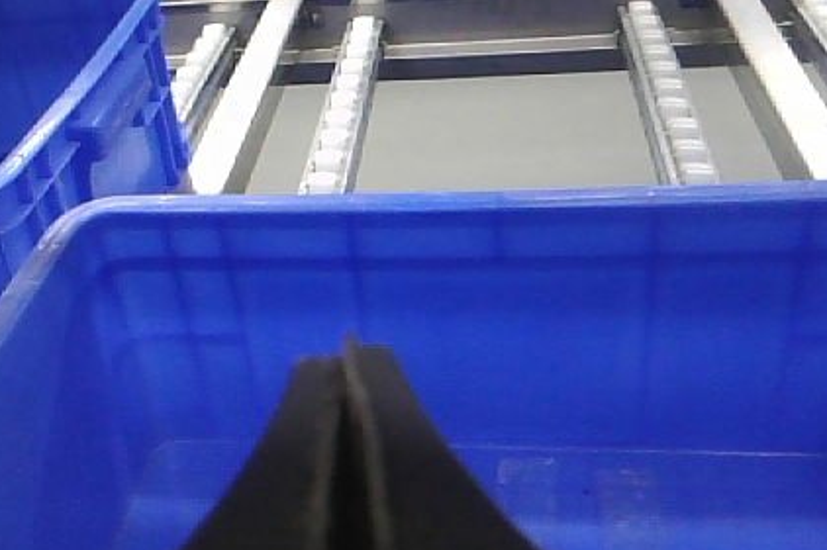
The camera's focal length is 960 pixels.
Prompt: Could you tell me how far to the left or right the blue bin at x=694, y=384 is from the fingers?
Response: Right 18 cm.

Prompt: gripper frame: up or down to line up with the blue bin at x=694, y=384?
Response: Down.

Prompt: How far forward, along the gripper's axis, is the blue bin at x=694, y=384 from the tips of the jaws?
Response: 30 cm.

